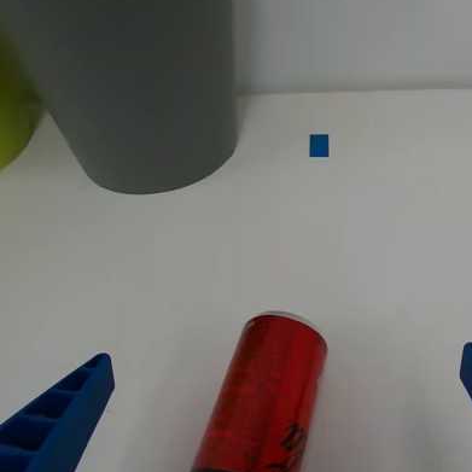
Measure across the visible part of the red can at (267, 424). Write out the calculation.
Actual size ≈ 4.9 cm
Edge pixels: (214, 408), (306, 437)
Size in pixels = sqrt((306 - 214)^2 + (437 - 408)^2) = 96 px
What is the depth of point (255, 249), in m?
0.38
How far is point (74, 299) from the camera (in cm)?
34.5
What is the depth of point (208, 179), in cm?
43.6
